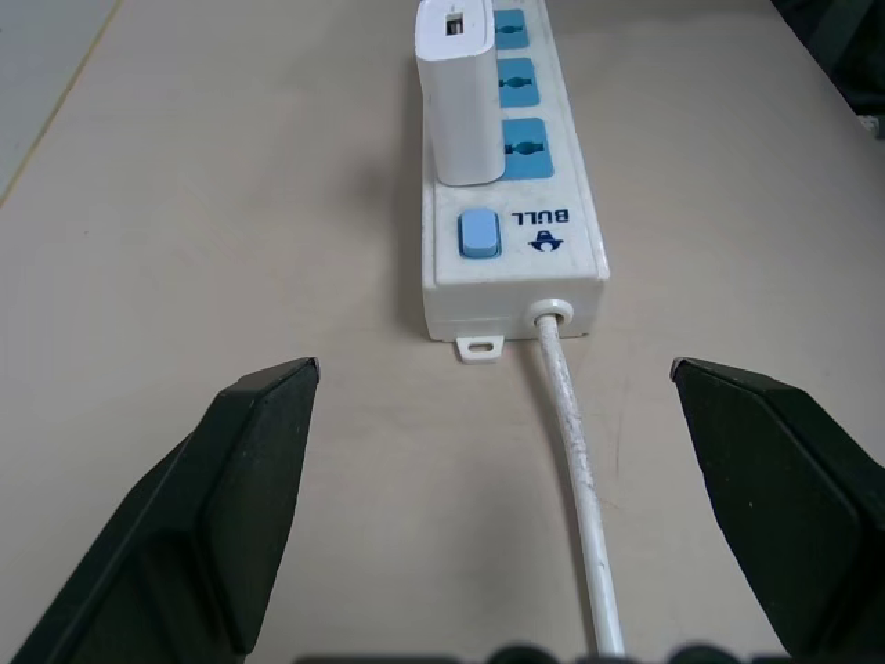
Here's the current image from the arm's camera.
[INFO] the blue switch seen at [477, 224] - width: 1.3 centimetres
